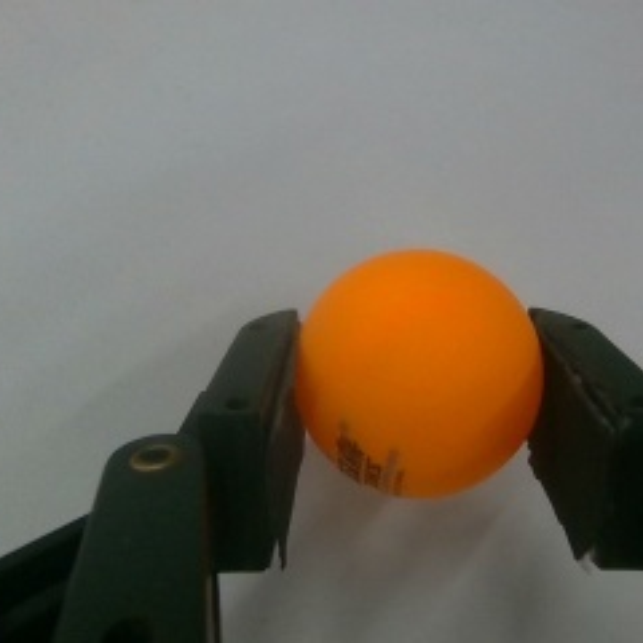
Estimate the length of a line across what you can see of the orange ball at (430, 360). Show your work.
Real size: about 3.4 cm
Endpoints: (333, 458), (503, 287)
Apparent size = sqrt((503 - 333)^2 + (458 - 287)^2) = 241 px
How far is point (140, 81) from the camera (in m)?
0.179
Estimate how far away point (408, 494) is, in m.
0.082
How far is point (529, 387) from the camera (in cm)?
8.0
